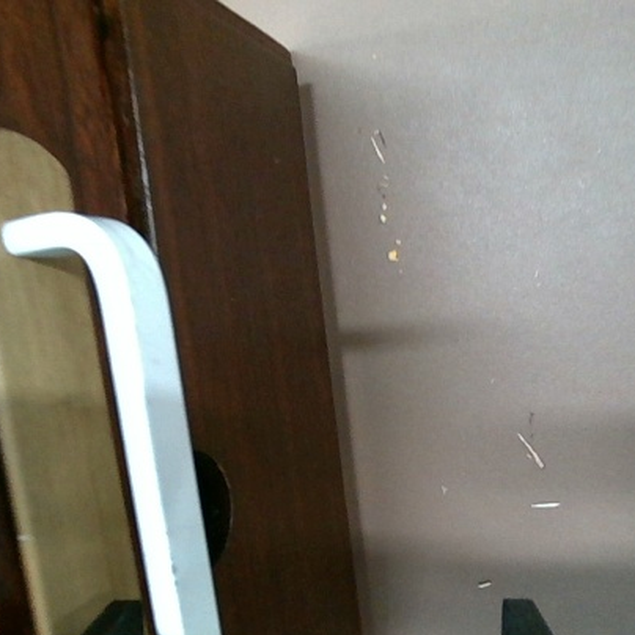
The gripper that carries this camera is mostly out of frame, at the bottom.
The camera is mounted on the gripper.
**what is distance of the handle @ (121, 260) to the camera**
About 12.3 cm.

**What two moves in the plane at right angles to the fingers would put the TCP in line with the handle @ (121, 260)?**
Needs 3.8 cm left and 9.1 cm up to point at the handle @ (121, 260).

